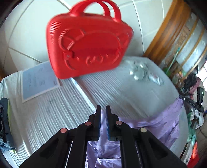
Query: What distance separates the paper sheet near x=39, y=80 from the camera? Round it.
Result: Roughly 0.25 m from the viewpoint.
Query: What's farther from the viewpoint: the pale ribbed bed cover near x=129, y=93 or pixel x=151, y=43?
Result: I think pixel x=151, y=43.
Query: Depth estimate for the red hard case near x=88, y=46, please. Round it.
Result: Roughly 0.20 m from the viewpoint.
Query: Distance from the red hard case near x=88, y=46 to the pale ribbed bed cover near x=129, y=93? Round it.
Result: That's roughly 0.25 m.
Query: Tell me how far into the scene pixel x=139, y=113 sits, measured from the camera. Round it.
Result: Estimated at 0.30 m.
